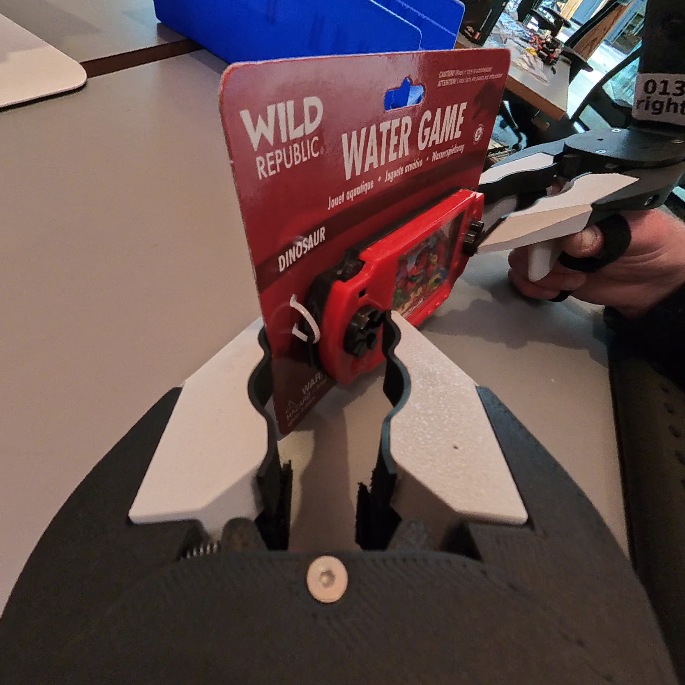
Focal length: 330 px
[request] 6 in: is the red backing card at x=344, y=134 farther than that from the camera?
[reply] No
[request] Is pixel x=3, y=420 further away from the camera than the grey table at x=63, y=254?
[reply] No
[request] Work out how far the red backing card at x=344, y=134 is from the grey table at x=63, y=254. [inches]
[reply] 6.7
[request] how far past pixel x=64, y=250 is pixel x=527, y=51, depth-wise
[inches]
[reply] 52.0
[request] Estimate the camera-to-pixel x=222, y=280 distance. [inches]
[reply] 8.2
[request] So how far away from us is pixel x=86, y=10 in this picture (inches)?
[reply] 12.4
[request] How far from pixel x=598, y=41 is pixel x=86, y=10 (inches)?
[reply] 147.6
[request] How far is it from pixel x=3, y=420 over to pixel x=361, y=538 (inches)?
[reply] 6.5
